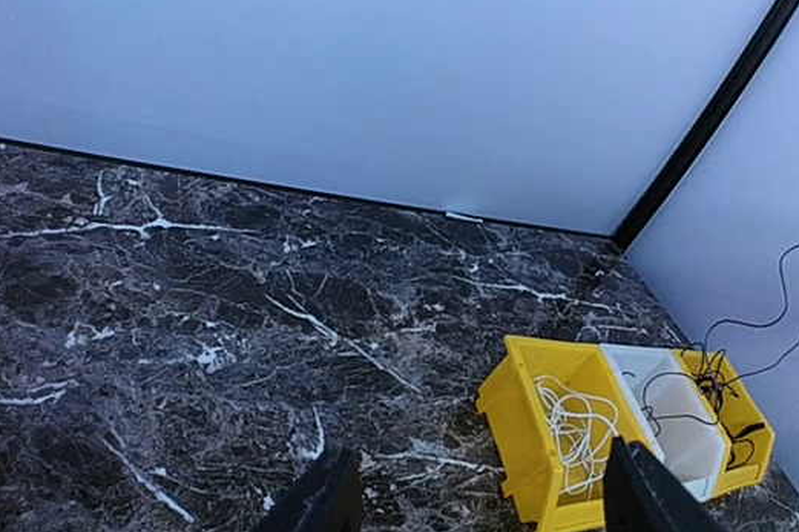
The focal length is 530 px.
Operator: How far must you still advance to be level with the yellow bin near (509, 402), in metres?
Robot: around 0.267 m
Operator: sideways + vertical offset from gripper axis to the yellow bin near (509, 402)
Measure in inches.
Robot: 1.2 in right; 10.3 in down
